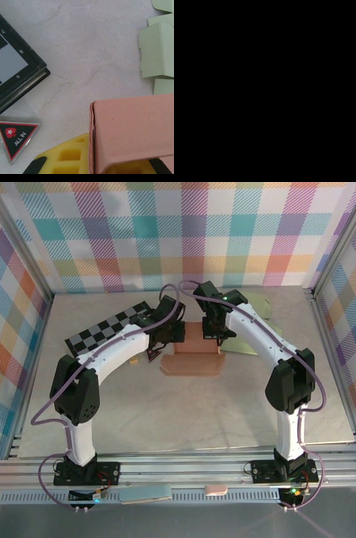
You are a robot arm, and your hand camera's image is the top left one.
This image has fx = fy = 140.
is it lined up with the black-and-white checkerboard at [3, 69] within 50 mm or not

no

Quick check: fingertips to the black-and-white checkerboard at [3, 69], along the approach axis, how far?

11.3 cm from the fingertips.

